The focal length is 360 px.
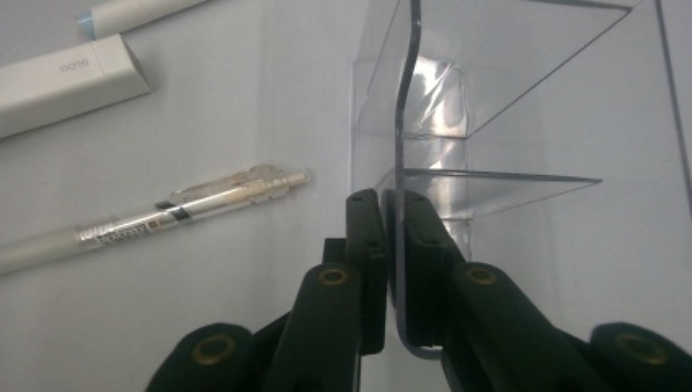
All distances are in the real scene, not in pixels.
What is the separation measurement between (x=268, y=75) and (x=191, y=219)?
7.8 centimetres

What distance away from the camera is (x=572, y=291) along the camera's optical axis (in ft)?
0.580

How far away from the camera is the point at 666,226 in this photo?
191 millimetres

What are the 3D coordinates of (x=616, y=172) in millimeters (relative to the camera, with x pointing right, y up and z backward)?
(148, 13, -193)

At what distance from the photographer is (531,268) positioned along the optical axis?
176mm

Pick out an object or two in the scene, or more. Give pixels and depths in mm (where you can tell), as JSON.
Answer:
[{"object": "clear mechanical pencil", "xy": [164, 216]}, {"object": "short white block", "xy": [66, 80], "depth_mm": 141}]

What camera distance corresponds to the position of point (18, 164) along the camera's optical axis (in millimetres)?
152

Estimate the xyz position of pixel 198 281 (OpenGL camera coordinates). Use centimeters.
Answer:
(-6.4, -3.7, -15.3)

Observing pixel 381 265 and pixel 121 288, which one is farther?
pixel 121 288

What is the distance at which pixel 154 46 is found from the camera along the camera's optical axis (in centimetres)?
17.0

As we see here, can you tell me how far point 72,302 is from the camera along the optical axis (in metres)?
0.145

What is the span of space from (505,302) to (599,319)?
158mm

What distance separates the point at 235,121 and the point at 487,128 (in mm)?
128

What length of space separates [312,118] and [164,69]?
0.074 metres

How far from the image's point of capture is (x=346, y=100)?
0.179m

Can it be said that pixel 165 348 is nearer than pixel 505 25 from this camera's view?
Yes

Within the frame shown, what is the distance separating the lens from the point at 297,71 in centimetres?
17.8

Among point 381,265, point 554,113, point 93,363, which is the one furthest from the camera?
point 554,113
